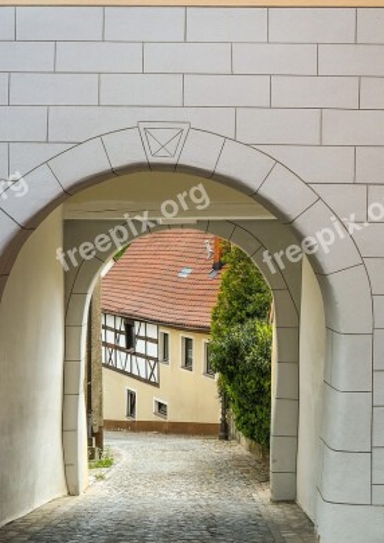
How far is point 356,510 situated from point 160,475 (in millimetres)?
7374

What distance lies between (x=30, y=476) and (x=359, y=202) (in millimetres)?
4580

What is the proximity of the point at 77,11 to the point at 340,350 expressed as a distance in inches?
110

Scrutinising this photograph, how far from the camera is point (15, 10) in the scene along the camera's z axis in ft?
21.0

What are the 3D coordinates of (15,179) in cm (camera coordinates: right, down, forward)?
(-116, -60, 639)

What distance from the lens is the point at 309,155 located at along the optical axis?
6.40 m

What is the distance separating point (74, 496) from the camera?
36.6 ft

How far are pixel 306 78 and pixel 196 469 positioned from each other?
881cm

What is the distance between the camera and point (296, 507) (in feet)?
32.1

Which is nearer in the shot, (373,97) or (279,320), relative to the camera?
(373,97)

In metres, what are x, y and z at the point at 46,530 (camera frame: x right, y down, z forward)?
(-1.18, 2.09, 7.90)

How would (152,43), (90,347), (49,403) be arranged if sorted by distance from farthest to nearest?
(90,347)
(49,403)
(152,43)

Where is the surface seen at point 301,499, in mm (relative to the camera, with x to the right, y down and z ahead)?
(1084, 2256, 9745)

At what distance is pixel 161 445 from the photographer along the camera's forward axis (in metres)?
19.2

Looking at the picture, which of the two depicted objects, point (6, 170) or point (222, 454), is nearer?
point (6, 170)

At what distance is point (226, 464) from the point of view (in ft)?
49.0

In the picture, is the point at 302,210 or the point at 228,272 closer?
the point at 302,210

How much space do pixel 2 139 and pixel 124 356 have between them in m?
23.6

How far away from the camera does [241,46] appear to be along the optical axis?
6391 mm

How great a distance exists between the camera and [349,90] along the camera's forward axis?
641 cm

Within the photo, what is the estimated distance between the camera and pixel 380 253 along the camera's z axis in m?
6.39

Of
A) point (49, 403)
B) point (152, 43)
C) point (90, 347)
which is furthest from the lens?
point (90, 347)

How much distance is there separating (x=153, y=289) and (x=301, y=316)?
56.2 feet
